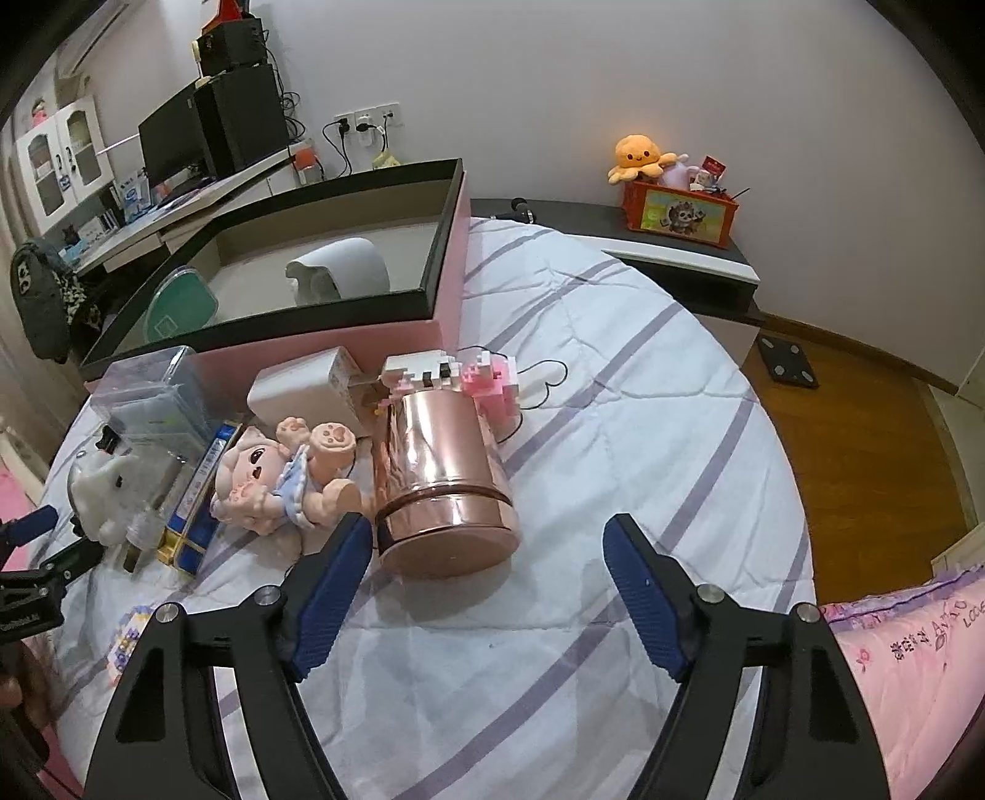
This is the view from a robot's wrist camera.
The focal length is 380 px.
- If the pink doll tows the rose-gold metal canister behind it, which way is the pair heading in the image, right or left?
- left
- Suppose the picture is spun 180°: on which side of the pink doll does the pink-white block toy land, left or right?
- left
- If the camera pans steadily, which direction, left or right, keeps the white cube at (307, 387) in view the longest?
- left
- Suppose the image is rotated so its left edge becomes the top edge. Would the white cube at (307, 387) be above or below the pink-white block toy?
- above
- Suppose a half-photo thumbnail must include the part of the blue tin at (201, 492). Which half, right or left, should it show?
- left
